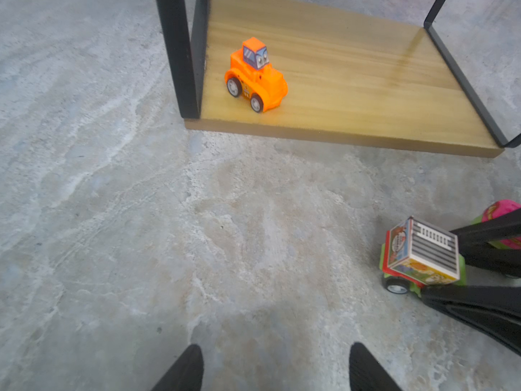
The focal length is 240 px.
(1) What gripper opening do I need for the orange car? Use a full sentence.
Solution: Side to side, the width of the orange car is about 3.8 centimeters.
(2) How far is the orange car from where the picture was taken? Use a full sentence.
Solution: From where the picture was taken, the orange car is about 17.5 centimeters away.
